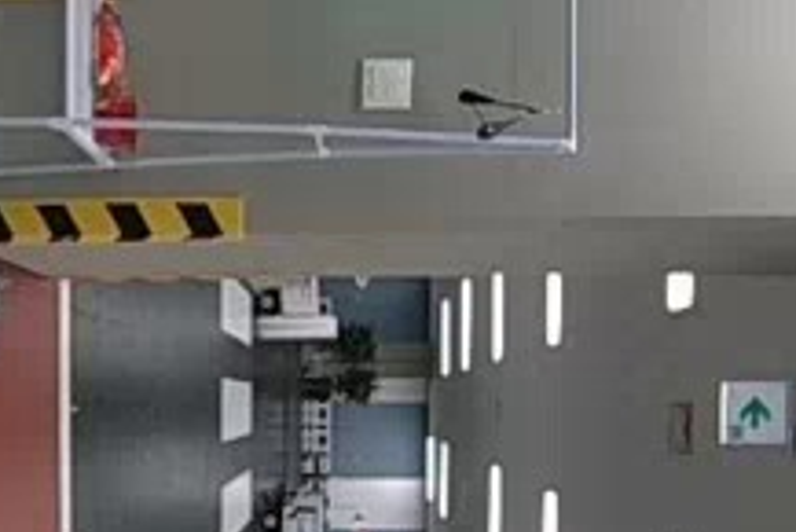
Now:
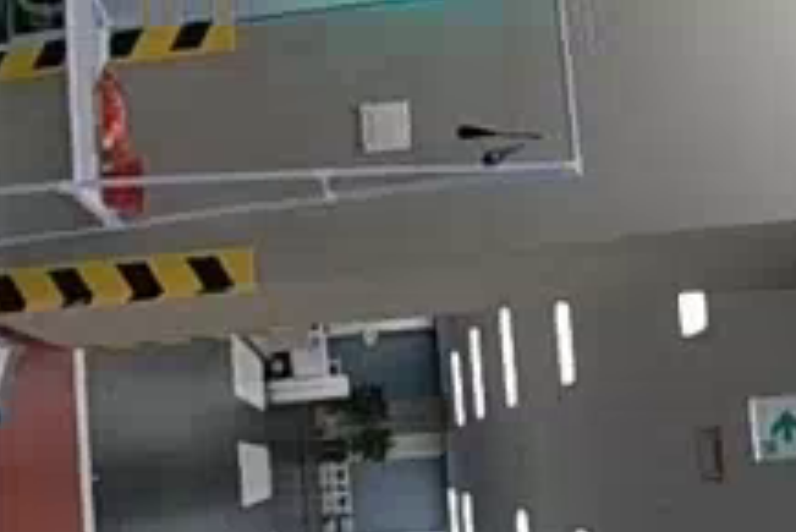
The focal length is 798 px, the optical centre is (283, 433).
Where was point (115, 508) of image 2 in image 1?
[92, 438]
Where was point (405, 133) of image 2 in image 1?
[405, 93]
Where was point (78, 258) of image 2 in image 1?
[68, 195]
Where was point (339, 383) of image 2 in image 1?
[327, 324]
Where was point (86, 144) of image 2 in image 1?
[81, 80]
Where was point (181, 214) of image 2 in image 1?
[171, 159]
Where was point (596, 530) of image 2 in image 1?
[563, 492]
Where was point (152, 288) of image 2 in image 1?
[140, 230]
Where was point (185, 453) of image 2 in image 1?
[166, 386]
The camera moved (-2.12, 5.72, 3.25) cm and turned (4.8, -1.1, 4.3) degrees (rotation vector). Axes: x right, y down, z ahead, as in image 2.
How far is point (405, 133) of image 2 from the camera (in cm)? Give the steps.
Match in image 1: (405, 93)
Lens distortion: small
With the camera's turn undone = (405, 93) rotated by (-4.8, 1.1, -4.3) degrees = (394, 160)
Disparity in y = 160 − 133 = 27 px
Pixels from centre = 160 − 433 = -273 px
Depth = (focal length × move down − pixels from centre × move ahead) / disparity = (798 × 5.72 − (-273) × 3.25) / 27 = (4564.56 − (-887.25)) / 27 = 5451.81 / 27 = 201.9 cm
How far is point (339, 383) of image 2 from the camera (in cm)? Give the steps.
Match in image 1: (327, 324)
Lens distortion: small
With the camera's turn undone = (327, 324) rotated by (-4.8, 1.1, -4.3) degrees = (336, 388)
Disparity in y = 388 − 383 = 5 px, too small to triangulate
Depth ≈ 911.5 cm
